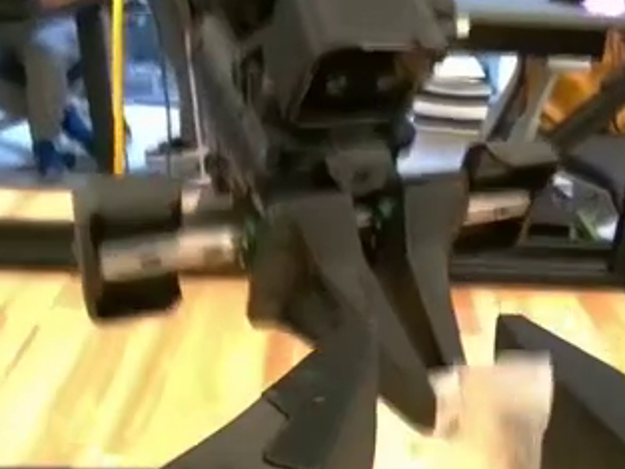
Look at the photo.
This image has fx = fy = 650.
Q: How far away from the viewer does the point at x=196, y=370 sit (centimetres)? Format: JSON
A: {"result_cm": 51.5}
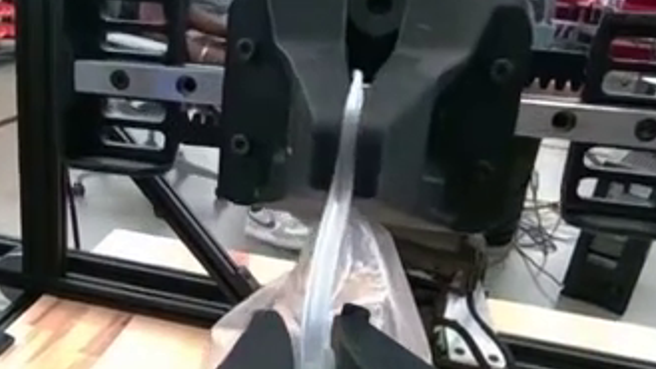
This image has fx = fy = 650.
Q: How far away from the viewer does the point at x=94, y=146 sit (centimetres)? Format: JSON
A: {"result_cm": 19.6}
